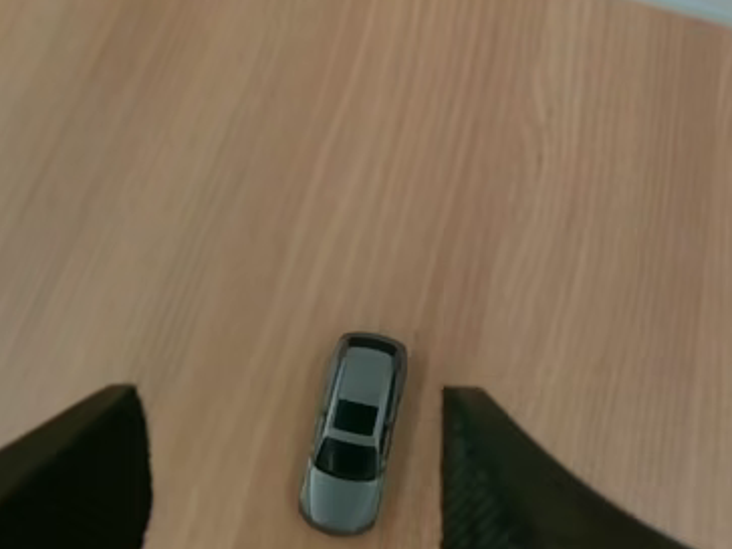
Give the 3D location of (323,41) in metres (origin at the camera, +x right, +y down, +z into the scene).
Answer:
(-0.018, -0.100, 0.331)

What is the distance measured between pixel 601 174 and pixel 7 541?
0.905 feet

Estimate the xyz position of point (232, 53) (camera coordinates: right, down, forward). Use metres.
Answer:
(-0.056, -0.094, 0.327)

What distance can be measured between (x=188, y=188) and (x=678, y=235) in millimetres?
196

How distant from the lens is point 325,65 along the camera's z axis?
328 mm

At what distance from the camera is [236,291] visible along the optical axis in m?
0.297

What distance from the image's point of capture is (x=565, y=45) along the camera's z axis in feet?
1.102

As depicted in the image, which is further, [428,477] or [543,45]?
[543,45]

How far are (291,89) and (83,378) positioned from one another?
138 millimetres

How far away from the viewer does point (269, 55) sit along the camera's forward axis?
1.075ft

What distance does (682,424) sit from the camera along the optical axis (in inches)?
11.39

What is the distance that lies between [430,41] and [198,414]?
181mm

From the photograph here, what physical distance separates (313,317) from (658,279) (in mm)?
135

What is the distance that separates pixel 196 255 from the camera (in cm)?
30.0

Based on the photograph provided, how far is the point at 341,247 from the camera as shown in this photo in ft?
0.996

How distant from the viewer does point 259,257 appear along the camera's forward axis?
11.85 inches

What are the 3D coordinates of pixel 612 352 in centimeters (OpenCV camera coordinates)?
(9.2, 2.9, 29.6)

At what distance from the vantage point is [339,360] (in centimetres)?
27.3

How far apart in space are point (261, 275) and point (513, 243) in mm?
98

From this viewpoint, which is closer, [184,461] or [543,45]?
[184,461]
